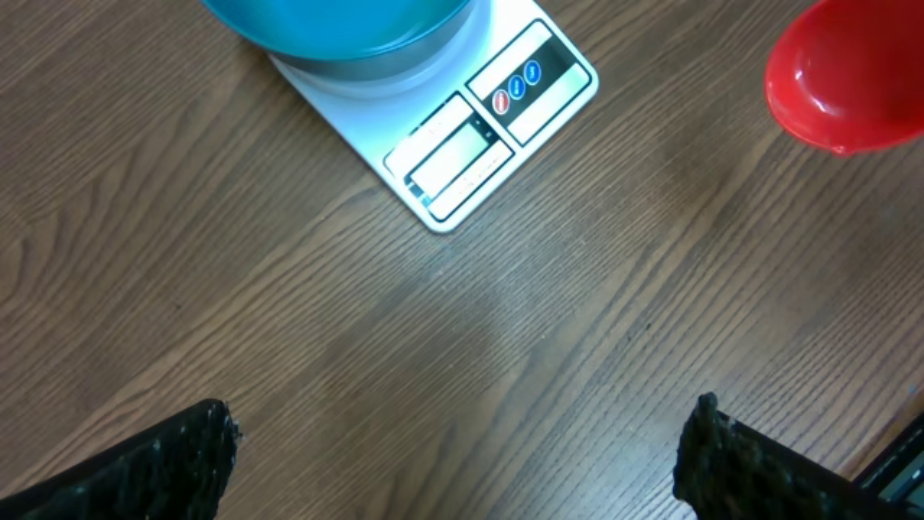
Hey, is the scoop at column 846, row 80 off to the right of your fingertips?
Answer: yes
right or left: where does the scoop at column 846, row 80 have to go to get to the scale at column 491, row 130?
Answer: left
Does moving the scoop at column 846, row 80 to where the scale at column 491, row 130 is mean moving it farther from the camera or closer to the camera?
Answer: farther
